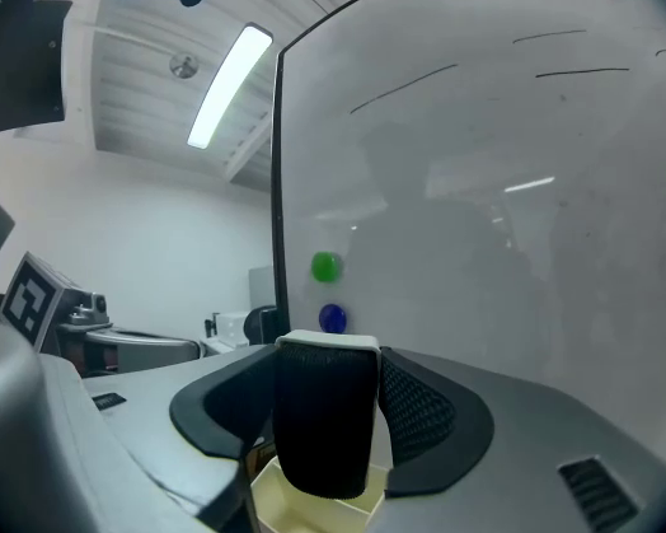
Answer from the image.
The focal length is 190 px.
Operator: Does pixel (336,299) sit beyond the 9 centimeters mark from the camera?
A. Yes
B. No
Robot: A.
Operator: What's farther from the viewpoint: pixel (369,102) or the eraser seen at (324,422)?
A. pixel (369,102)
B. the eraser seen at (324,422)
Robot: A.
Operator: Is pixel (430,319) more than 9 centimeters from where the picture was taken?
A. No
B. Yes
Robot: B.
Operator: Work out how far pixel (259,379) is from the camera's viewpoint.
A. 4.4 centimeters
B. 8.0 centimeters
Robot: B.
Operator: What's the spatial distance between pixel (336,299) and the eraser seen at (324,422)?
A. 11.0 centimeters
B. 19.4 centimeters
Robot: A.
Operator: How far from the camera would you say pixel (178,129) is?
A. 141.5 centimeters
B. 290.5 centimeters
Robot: A.
